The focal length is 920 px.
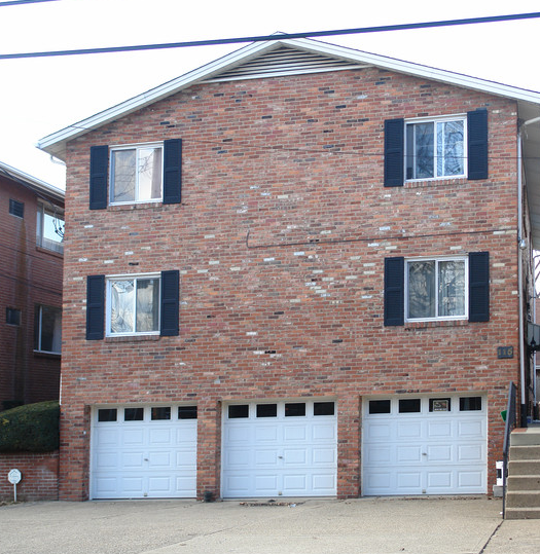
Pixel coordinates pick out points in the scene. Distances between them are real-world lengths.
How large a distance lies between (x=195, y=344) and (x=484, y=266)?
20.2 ft

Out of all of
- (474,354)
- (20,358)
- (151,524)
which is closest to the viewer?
(151,524)

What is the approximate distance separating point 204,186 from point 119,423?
17.9 feet

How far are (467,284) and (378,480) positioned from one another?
4.30m

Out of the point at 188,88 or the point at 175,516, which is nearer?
the point at 175,516

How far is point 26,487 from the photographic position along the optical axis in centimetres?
1987

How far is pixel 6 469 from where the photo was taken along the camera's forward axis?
65.4 ft

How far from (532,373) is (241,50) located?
12.8 m

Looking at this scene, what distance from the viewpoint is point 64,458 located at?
1987cm

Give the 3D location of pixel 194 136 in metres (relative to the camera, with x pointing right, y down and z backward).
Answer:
(-1.63, -3.06, -20.03)

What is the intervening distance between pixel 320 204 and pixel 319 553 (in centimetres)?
987

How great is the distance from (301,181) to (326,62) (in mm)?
2624

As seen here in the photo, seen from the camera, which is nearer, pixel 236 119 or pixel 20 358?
pixel 236 119

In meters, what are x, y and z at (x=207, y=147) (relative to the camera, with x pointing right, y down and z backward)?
(-1.35, -2.79, -19.90)

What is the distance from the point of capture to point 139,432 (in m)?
19.9

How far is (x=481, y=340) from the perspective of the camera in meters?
17.7

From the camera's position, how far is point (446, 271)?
18197mm

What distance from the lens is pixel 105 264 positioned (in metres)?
20.1

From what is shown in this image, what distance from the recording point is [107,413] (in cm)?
2023

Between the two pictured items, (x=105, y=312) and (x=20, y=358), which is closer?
(x=105, y=312)

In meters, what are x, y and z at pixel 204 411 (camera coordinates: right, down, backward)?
(-1.37, 2.81, -19.19)

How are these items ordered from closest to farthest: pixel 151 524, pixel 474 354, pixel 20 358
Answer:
pixel 151 524, pixel 474 354, pixel 20 358

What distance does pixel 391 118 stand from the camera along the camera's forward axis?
18818 millimetres
